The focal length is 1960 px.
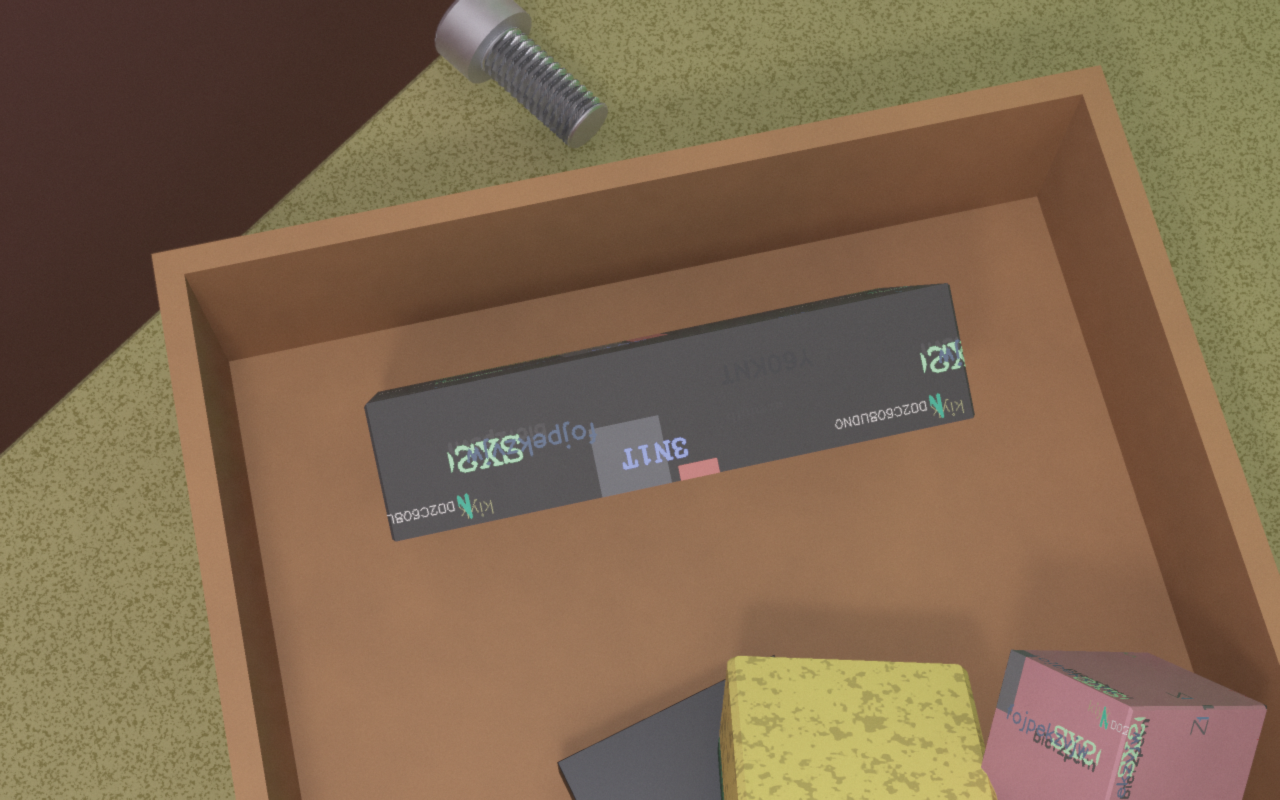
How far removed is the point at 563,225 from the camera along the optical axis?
2.029ft

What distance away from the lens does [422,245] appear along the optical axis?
23.98 inches

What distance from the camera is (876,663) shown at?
57.4cm

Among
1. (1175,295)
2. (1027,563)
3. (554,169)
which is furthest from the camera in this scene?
(554,169)

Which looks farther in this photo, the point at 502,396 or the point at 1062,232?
the point at 1062,232

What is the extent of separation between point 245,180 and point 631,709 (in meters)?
0.773

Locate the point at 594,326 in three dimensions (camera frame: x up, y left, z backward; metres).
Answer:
(0.025, 0.015, -0.664)

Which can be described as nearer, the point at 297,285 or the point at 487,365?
the point at 297,285

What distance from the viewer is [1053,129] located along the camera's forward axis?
24.97 inches

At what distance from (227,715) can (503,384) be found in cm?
11.9

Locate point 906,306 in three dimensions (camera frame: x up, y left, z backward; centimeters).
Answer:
(2.7, -7.6, -56.1)

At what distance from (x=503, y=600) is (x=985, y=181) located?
0.213 m

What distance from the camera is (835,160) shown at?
619 millimetres

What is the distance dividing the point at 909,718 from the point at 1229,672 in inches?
4.27

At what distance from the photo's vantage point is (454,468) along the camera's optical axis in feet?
1.807

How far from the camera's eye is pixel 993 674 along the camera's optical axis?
0.623 metres

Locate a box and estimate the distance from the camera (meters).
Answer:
(667,407), 0.556 meters

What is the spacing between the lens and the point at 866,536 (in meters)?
0.639
